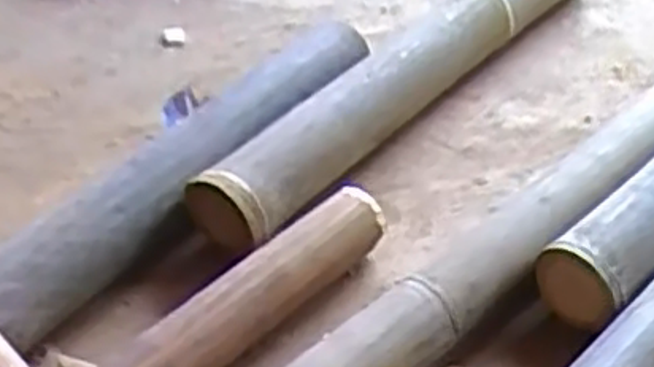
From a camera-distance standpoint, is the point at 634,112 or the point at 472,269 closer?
the point at 472,269

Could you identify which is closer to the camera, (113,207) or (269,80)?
(113,207)

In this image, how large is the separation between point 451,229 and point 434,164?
92 mm

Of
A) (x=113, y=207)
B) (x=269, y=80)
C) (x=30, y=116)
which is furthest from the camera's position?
(x=30, y=116)

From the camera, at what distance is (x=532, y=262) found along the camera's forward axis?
0.707m

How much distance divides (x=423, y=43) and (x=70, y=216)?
400 mm

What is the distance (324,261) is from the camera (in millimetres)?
757

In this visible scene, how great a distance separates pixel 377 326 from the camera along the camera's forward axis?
2.148 feet

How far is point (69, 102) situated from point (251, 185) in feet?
1.214

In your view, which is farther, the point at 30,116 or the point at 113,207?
the point at 30,116

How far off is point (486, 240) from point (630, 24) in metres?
0.476

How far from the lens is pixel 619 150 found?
79.6cm

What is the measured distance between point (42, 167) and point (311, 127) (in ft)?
0.895

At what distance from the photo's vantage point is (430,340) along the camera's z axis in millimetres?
663

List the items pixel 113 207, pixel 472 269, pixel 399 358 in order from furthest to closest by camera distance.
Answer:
pixel 113 207, pixel 472 269, pixel 399 358

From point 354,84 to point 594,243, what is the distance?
30.9 centimetres

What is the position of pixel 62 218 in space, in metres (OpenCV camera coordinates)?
(-0.209, 0.028, 0.776)

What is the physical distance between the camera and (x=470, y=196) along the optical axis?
860mm

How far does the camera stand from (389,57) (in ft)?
3.056

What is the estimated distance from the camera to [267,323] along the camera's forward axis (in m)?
0.735

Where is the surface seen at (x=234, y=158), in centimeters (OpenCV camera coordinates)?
(-7.6, -2.1, 80.2)

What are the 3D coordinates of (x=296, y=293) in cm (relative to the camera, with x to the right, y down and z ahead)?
(-2.4, 8.5, 74.7)

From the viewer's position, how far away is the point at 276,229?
79.7cm
